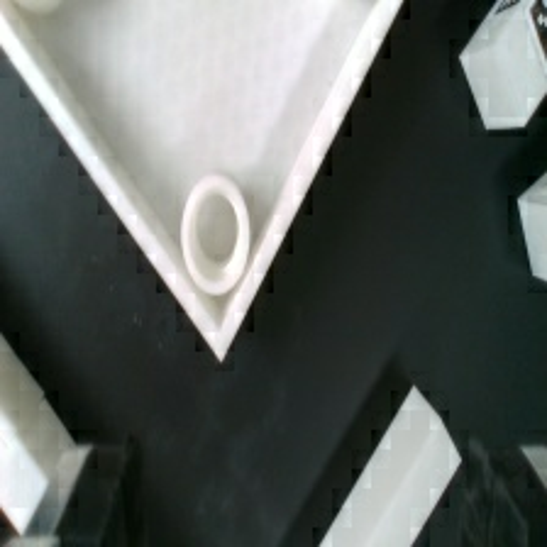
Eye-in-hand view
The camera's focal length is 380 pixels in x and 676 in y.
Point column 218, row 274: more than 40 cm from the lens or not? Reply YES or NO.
NO
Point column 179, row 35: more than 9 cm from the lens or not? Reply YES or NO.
YES
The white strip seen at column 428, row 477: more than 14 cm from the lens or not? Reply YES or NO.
YES
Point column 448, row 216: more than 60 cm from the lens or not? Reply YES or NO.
NO
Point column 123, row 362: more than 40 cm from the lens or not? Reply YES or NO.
NO
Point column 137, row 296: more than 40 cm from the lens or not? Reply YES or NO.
NO
